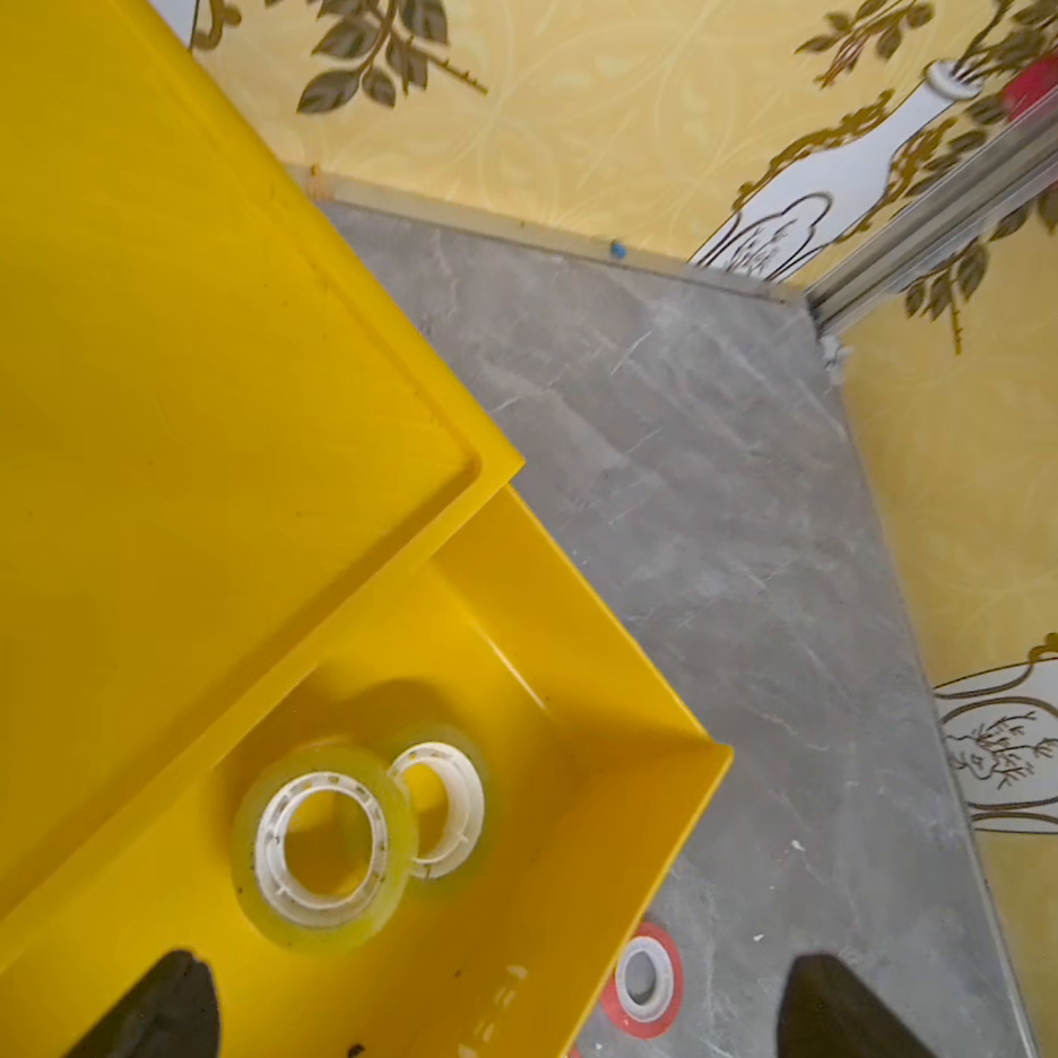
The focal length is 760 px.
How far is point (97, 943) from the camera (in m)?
0.193
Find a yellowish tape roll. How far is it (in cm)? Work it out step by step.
Location: (327, 816)
Endpoints: (232, 848), (415, 848)
Span in the image = 415 - 232 = 183 px
Actual span ≈ 4.8 cm
Depth = focal length * actual span / span in the image = 760 * 4.8 / 183 = 19.9 cm
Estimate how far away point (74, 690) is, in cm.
14.6
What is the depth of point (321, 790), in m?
0.207
